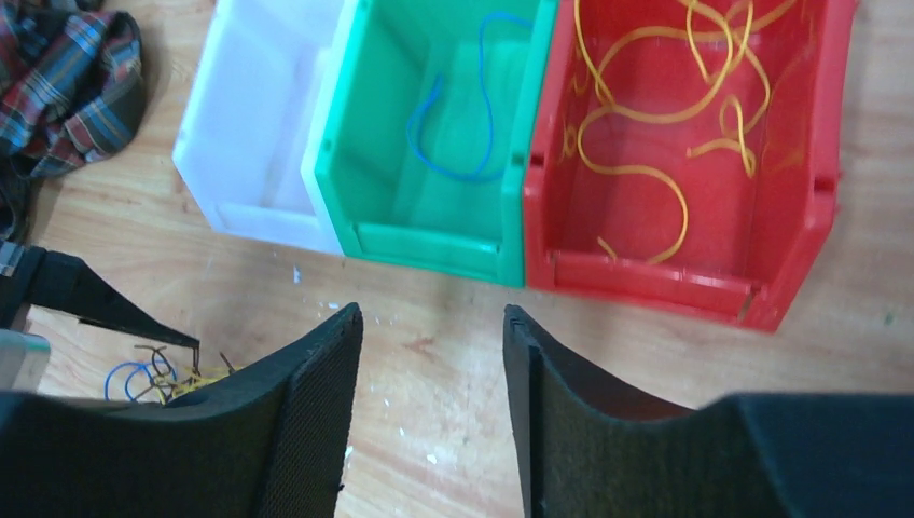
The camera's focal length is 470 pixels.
1. In the displayed image, does the green bin at (391, 193) lie down or up relative to the white plastic bin at (271, 59)?
down
2. To get to the red bin at (753, 205) in this view, which way must the green bin at (391, 193) slide, left or right?
right
3. Which way do you shift the gripper sideways to widen the gap between it and the white plastic bin at (271, 59)?
right
4. Ignoring horizontal offset, is the red bin at (753, 205) down or up from the white plastic bin at (271, 59) in the frame?
down
5. Along the gripper's pointing axis, does a displacement of 9 cm bring the fingertips beyond the plane level with the green bin at (391, 193)? Write 1 for yes and 0 for no.
0
